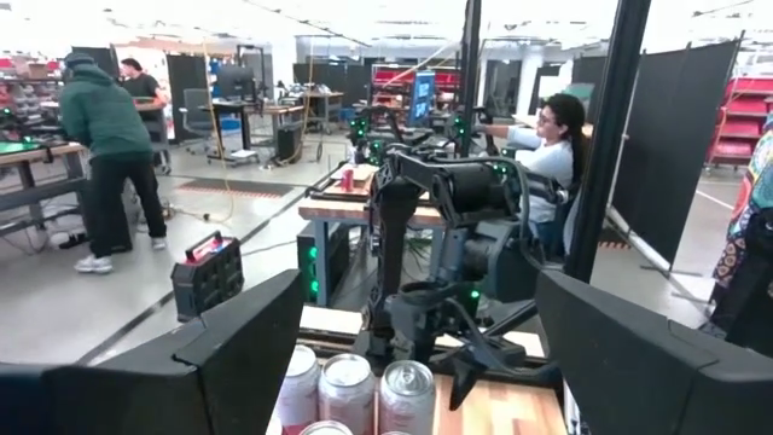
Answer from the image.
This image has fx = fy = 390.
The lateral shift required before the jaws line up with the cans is 0.053 m left.
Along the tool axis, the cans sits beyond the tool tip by 0.240 m.
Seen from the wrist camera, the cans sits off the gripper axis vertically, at 0.259 m down.
